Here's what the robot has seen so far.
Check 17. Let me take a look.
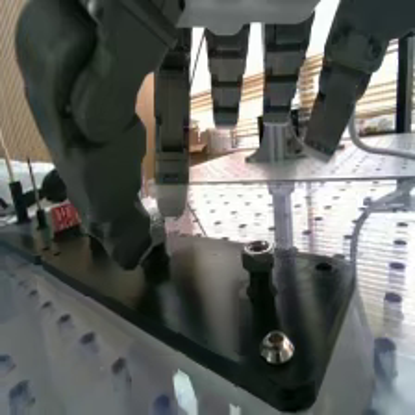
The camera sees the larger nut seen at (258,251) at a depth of 102 mm.
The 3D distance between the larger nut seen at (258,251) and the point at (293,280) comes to 19 mm.
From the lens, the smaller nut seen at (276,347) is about 72 mm away.
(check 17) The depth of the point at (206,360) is 82 mm.
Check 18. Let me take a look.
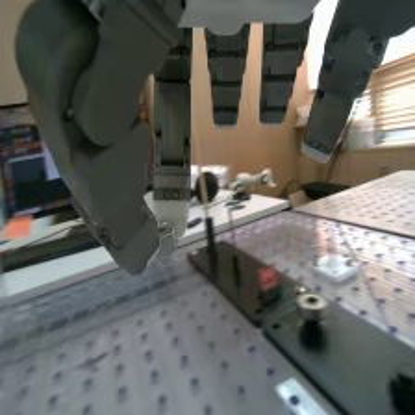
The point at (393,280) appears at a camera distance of 249 mm.
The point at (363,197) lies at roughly 505 mm from the camera.
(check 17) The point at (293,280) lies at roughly 106 mm from the camera.
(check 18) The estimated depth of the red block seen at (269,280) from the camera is 283 mm.
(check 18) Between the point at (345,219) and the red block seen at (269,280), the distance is 209 mm.
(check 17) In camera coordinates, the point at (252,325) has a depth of 87 mm.
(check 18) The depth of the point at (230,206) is 915 mm.
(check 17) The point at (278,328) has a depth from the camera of 83 mm.
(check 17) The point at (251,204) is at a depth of 244 mm.
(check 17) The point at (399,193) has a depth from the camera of 203 mm.
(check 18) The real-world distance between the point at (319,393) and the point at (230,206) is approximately 759 mm.
